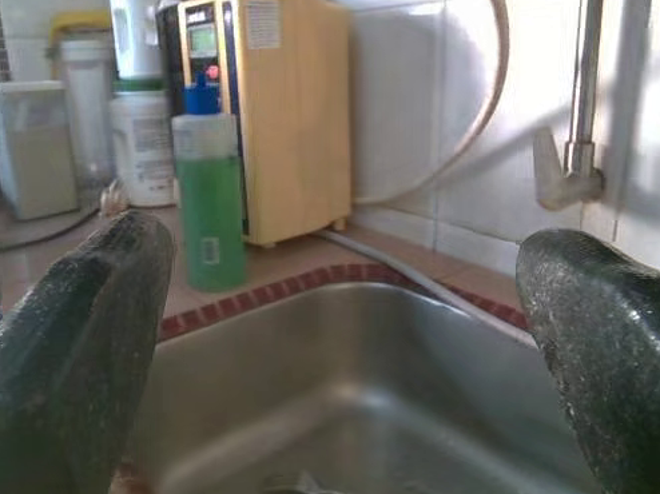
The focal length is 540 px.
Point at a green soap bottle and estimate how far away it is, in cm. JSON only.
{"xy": [205, 132], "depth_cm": 49.7}
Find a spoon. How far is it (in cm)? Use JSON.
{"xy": [294, 490], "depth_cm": 48.9}
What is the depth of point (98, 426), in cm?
6.7
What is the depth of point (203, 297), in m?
0.526
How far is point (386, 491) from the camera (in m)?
0.488
